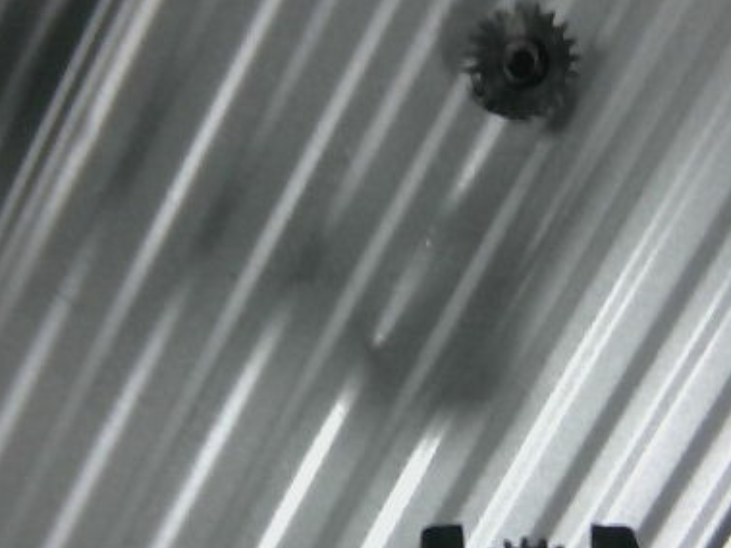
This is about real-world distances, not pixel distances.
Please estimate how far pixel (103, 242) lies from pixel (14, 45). That's roughly 43 mm.
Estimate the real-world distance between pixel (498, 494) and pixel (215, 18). Looks like 116 mm.
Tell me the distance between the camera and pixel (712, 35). The camera is 177 mm from pixel (712, 35).
